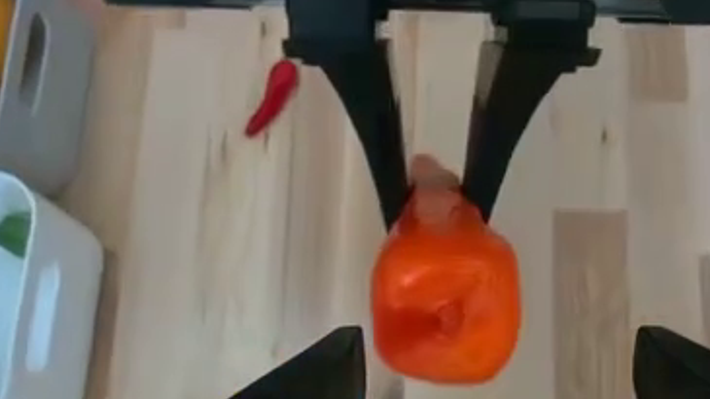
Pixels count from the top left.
Exercise: find the lateral displacement from the fingertips to the red chili.
1. 11.2 centimeters to the right
2. 11.2 centimeters to the left
2.
how far the white basket at (28, 298) from gripper fingers
1. 20.1 centimeters
2. 58.5 centimeters
3. 41.0 centimeters
4. 28.7 centimeters
4.
Moving forward 10 centimeters along where it's aimed, does the hand stay short of the red chili?
1. Yes
2. No
1.
